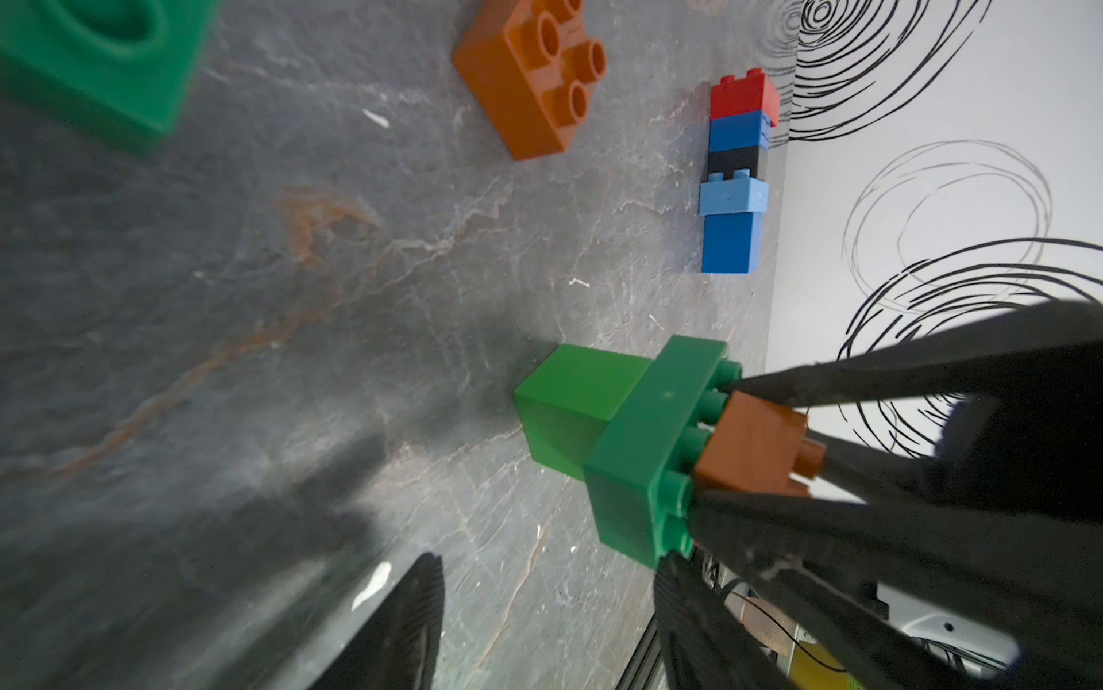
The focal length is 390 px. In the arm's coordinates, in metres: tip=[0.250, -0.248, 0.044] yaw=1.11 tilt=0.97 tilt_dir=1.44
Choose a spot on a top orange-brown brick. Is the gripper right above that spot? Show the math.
Top orange-brown brick: pixel (526, 58)
Going straight down, the gripper lands at: (450, 513)
Error right in the picture ~ 0.015 m
Error up in the picture ~ 0.114 m
Picture right, in the arm's axes = (cos(yaw), sin(yaw)) = (cos(1.11), sin(1.11)) = (0.445, 0.896)
Picture up, in the arm's axes = (-sin(yaw), cos(yaw)) = (-0.896, 0.445)
Move = error right * picture right + error up * picture up = 0.015 * (0.445, 0.896) + 0.114 * (-0.896, 0.445) = (-0.095, 0.064) m
Target = tip + move = (0.250, -0.248) + (-0.095, 0.064) = (0.155, -0.184) m
Length of the move = sqrt((-0.095)**2 + 0.064**2) = 0.115 m
Lined up (within 0.02 m)? 0.115 >= 0.02, so no
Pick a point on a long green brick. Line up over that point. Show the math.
Long green brick: pixel (637, 468)
Going straight down, the gripper lands at: (450, 513)
Error right in the picture ~ 0.015 m
Error up in the picture ~ 0.023 m
Picture right, in the arm's axes = (cos(yaw), sin(yaw)) = (cos(1.11), sin(1.11)) = (0.445, 0.896)
Picture up, in the arm's axes = (-sin(yaw), cos(yaw)) = (-0.896, 0.445)
Move = error right * picture right + error up * picture up = 0.015 * (0.445, 0.896) + 0.023 * (-0.896, 0.445) = (-0.014, 0.024) m
Target = tip + move = (0.250, -0.248) + (-0.014, 0.024) = (0.236, -0.224) m
Length of the move = sqrt((-0.014)**2 + 0.024**2) = 0.028 m
Lined up before moving (within 0.02 m)? 0.028 >= 0.02, so no
